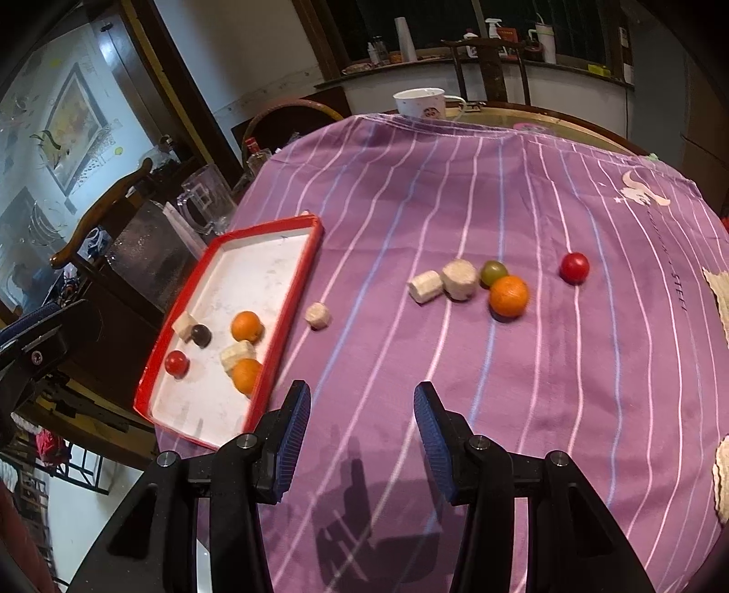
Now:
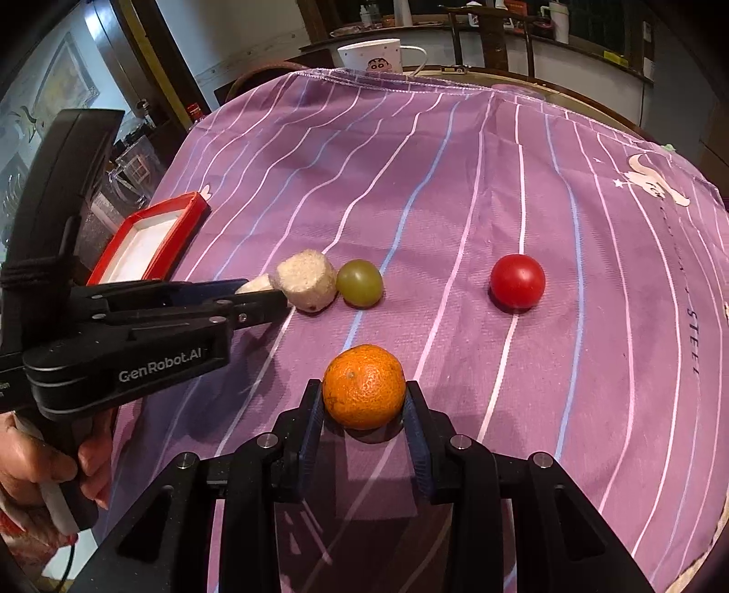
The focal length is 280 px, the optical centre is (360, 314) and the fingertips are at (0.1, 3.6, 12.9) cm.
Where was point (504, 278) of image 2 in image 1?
[569, 265]
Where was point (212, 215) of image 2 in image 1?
[329, 235]
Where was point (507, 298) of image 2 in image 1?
[572, 276]
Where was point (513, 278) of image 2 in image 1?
[574, 264]
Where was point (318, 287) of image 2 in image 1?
[475, 280]
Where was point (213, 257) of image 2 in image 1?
[354, 267]
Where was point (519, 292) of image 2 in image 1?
[578, 272]
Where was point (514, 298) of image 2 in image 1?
[576, 275]
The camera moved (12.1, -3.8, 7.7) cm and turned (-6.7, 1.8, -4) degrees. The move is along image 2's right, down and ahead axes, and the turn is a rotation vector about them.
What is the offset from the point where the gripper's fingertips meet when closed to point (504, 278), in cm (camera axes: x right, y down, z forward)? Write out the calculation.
Match in image 1: (569, 265)
Lens distortion: too large to triangulate
Estimated depth ≈ 12.8 cm
Right of the camera ≈ 7.3 cm
Down from the camera ≈ -1.8 cm
From the fingertips = (right, down, depth) − fingertips = (7.3, -1.8, 12.8) − (0.1, 3.6, 12.9) = (7.2, -5.4, -0.1) cm
Would the fingertips close on that exact spot? no
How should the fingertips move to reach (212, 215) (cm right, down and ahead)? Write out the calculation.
Match in image 1: (329, 235)
Lens distortion: too large to triangulate
Estimated depth ≈ 26.6 cm
Right of the camera ≈ -16.4 cm
Down from the camera ≈ -11.0 cm
From the fingertips = (right, down, depth) − fingertips = (-16.4, -11.0, 26.6) − (0.1, 3.6, 12.9) = (-16.5, -14.6, 13.7) cm
Would the fingertips close on that exact spot? no
